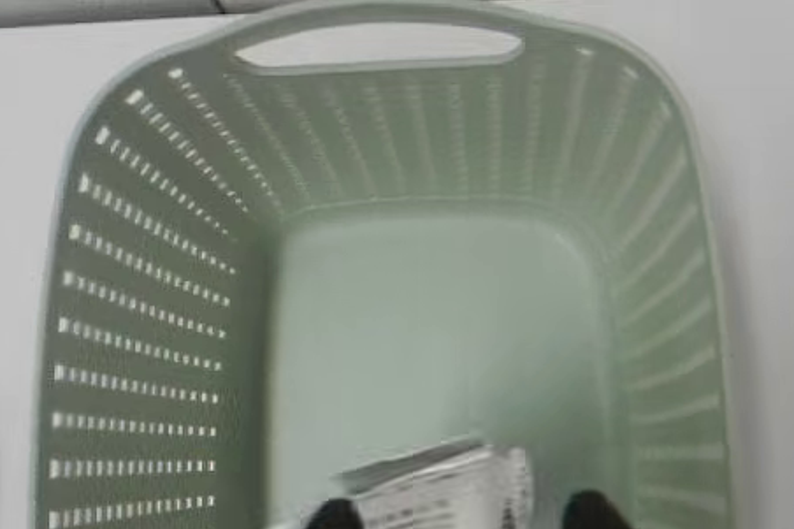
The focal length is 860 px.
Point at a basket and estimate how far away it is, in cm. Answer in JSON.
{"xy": [322, 271], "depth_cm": 27.8}
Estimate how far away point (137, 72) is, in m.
0.208
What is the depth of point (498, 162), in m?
0.255
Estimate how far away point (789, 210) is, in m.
0.270
